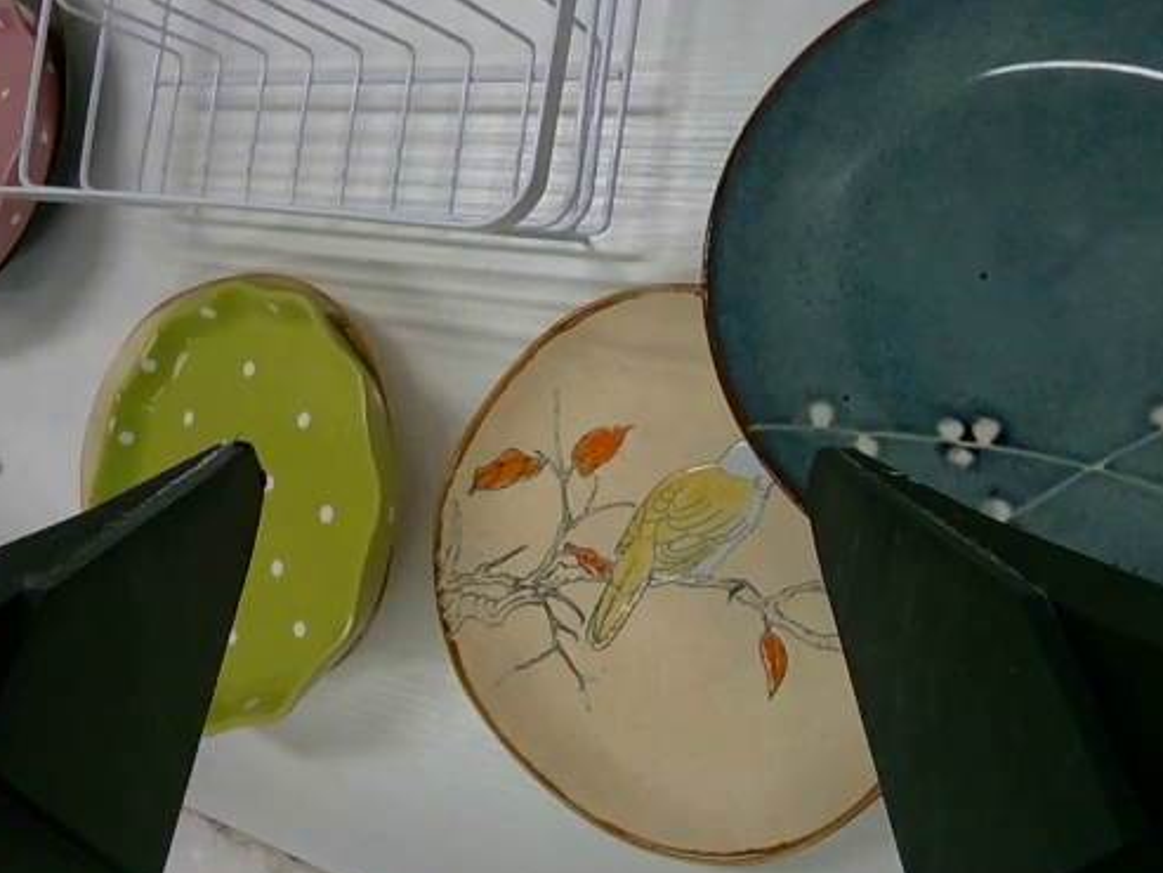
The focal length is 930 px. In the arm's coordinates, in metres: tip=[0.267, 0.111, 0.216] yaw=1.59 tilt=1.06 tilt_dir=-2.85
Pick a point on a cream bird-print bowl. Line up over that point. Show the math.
Cream bird-print bowl: pixel (640, 631)
Where the gripper would land: (760, 465)
Error right in the image ~ -0.057 m
Error up in the image ~ -0.062 m
Image right, in the arm's axes = (cos(yaw), sin(yaw)) = (cos(1.59), sin(1.59)) = (-0.019, 1.000)
Image up, in the arm's axes = (-sin(yaw), cos(yaw)) = (-1.000, -0.019)
Move = error right * image right + error up * image up = -0.057 * (-0.019, 1.000) + (-0.062) * (-1.000, -0.019) = (0.063, -0.056) m
Goal = tip + move = (0.267, 0.111) + (0.063, -0.056) = (0.330, 0.055) m
Length of the move = sqrt(0.063**2 + (-0.056)**2) = 0.084 m
Lined up before moving (within 0.02 m)? 0.084 >= 0.02, so no
